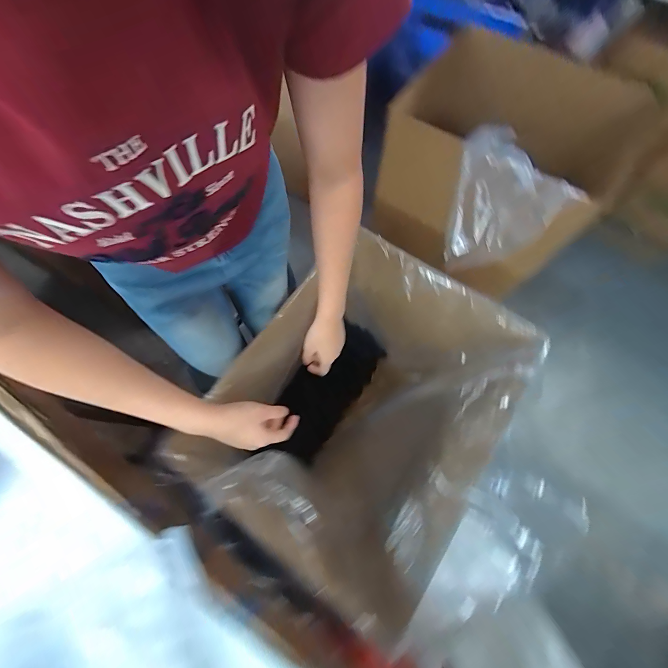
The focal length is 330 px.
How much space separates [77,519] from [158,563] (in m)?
0.11

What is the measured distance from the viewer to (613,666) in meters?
1.00

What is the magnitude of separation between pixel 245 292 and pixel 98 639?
1.620ft

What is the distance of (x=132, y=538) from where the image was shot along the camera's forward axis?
37.2cm

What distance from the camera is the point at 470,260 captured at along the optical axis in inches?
38.19

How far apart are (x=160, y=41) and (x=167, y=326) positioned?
0.46m

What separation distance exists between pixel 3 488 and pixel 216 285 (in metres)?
0.36

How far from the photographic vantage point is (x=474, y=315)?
66.8 centimetres

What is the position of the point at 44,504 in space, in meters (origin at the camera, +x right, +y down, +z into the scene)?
(-0.339, 0.199, 0.383)

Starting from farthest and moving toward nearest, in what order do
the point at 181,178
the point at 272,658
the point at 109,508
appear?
the point at 109,508
the point at 272,658
the point at 181,178

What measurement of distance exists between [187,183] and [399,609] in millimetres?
634

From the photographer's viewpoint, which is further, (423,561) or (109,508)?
(423,561)

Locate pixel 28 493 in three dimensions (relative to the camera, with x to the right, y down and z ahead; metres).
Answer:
(-0.363, 0.190, 0.388)

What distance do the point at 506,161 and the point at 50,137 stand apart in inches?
36.89

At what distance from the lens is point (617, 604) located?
1.04 m

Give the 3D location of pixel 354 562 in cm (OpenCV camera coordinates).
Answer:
(3.8, 41.5, 59.2)

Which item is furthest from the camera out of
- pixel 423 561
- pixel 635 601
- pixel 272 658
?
pixel 635 601

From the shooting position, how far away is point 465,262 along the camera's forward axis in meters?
0.99

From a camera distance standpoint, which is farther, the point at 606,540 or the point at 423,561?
the point at 606,540

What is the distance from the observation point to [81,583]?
1.130 ft

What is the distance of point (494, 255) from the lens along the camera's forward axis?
2.906 ft

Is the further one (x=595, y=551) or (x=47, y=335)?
(x=595, y=551)

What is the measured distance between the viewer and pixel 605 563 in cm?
104.3
